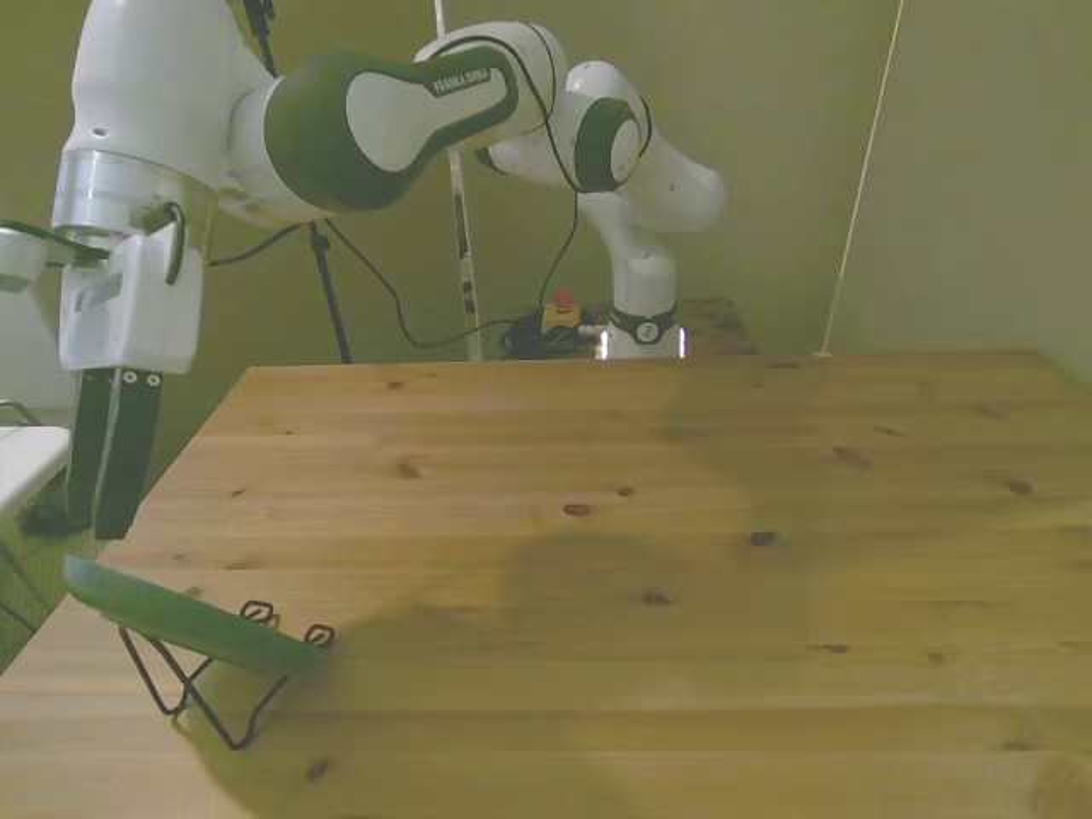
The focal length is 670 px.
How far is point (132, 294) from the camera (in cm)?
34.7
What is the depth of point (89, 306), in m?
0.421
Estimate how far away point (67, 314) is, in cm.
47.4
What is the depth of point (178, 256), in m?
0.357
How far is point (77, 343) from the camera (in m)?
0.433
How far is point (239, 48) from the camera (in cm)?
45.9
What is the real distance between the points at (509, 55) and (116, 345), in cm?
45.0
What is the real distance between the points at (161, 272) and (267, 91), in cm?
15.7
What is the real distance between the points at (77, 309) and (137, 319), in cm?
14.6
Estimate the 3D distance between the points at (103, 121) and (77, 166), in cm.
3.0
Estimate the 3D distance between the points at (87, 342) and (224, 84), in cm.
18.8
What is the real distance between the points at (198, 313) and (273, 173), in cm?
12.5
